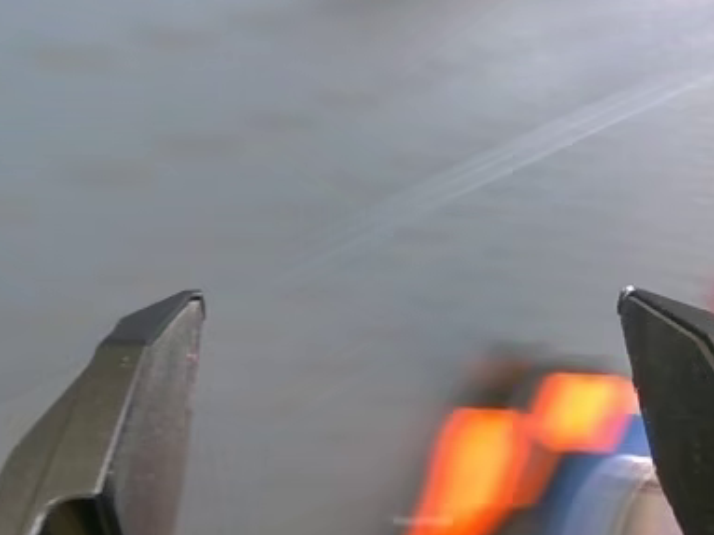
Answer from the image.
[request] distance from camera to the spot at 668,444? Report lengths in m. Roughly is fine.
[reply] 0.11 m
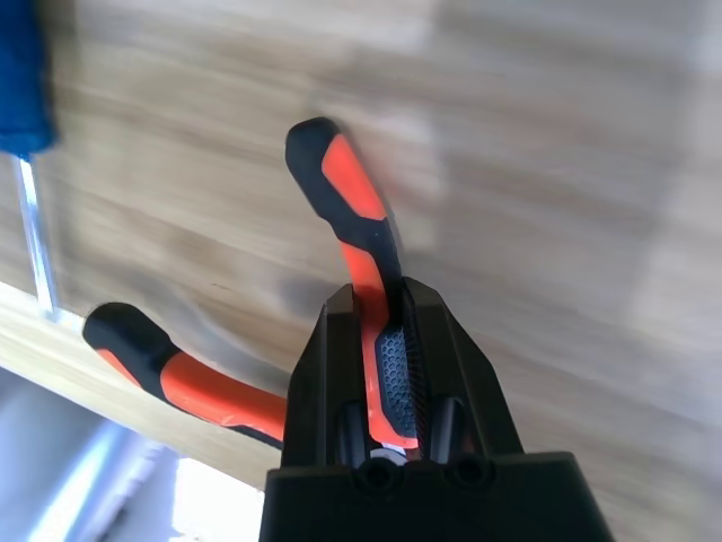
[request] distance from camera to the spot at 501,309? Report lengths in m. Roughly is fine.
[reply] 0.13 m
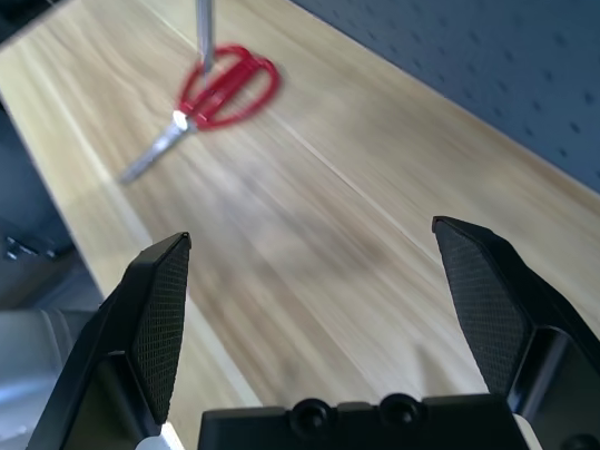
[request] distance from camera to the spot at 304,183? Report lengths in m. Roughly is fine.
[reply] 0.33 m
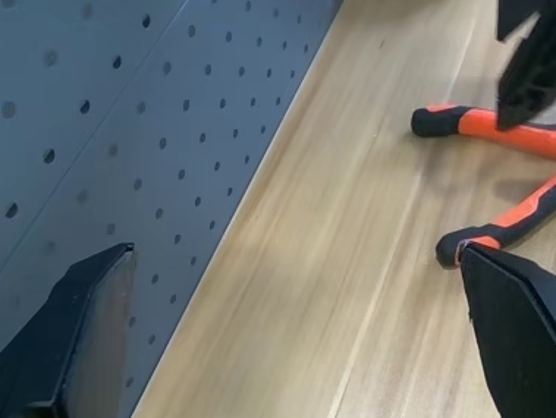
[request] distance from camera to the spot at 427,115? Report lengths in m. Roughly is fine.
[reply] 0.36 m
